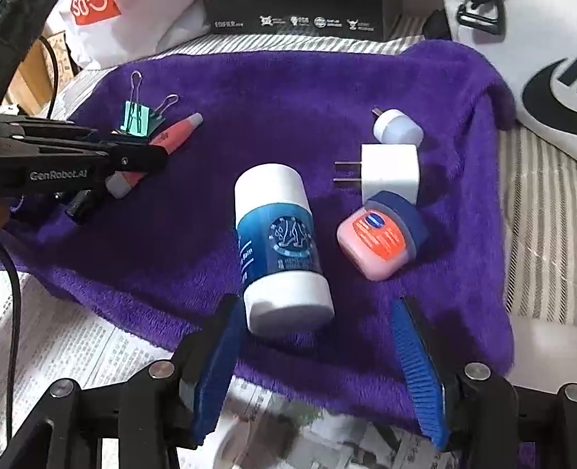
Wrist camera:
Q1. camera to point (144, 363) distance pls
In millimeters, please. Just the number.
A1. 164

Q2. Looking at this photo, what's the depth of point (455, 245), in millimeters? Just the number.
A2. 157

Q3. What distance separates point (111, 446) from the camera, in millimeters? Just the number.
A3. 140

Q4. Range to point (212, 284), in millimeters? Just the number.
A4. 177

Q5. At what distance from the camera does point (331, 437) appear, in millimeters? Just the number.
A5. 130

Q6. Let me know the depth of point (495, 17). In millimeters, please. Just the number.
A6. 157

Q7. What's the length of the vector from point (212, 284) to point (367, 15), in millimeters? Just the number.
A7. 275

